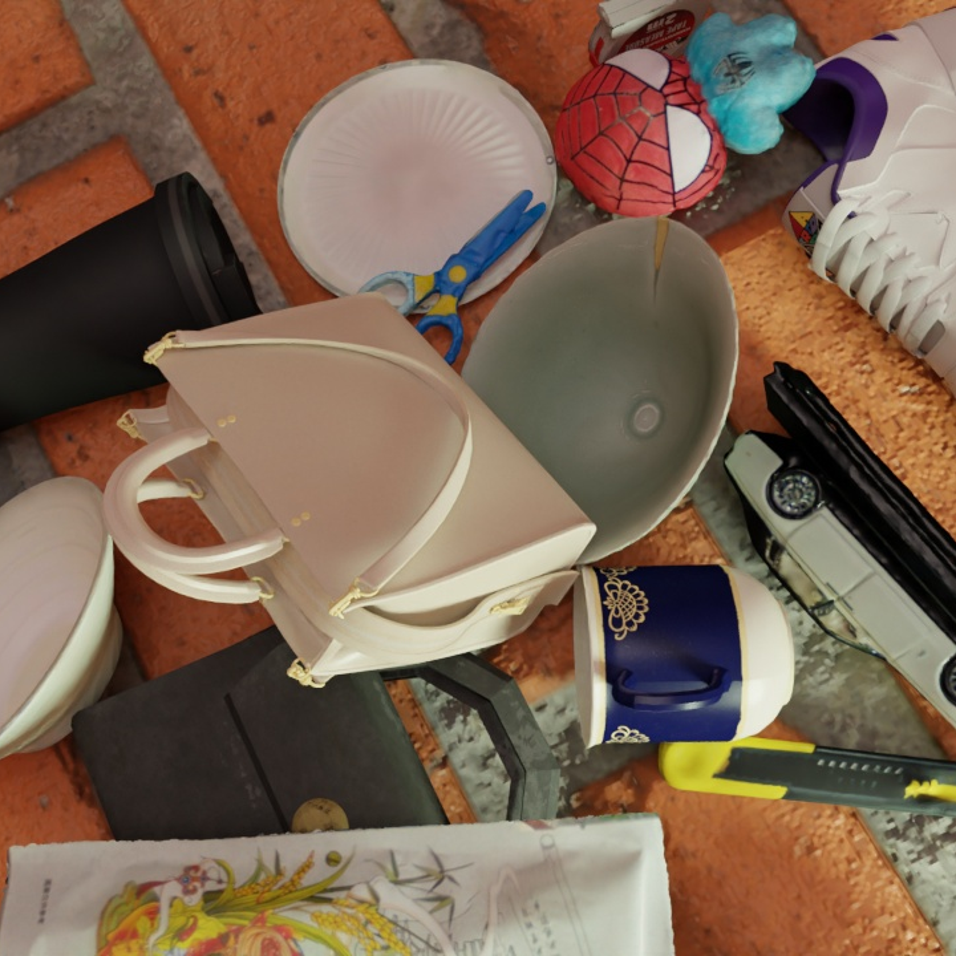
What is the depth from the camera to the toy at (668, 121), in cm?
63.2
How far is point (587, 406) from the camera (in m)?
0.57
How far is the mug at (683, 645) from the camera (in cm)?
55.3
